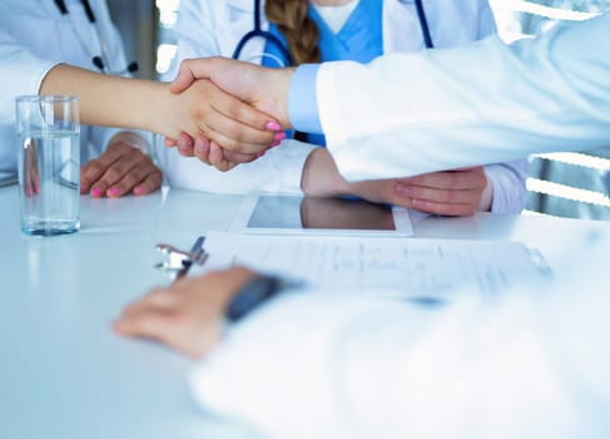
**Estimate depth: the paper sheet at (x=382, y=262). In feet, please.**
4.0 ft.

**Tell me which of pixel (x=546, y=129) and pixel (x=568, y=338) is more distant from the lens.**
Pixel (x=546, y=129).

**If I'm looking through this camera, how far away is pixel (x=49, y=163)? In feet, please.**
4.4 ft.

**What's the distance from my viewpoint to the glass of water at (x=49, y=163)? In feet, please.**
4.4 ft.

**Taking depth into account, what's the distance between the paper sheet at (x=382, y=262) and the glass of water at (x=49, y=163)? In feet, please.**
1.3 ft.

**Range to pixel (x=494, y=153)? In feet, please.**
4.3 ft.

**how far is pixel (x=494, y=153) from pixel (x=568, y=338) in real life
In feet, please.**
1.4 ft.

